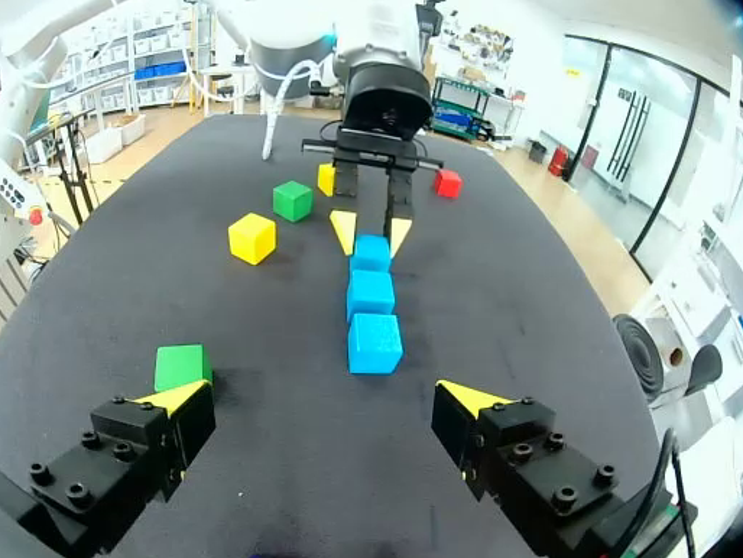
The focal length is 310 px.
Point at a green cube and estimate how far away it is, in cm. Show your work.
Location: (291, 195)
Endpoints: (273, 201), (312, 201)
Apparent size = 312 - 273 = 39 px
Physical size: about 4.1 cm
Distance from the camera = focal length * physical size / apparent size = 310 * 4.1 / 39 = 32.6 cm
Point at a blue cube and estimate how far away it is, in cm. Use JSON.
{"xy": [375, 343], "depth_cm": 18.6}
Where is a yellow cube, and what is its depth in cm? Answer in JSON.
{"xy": [253, 234], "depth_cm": 24.8}
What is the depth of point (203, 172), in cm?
38.7
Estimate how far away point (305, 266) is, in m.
0.27
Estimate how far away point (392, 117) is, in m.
0.22
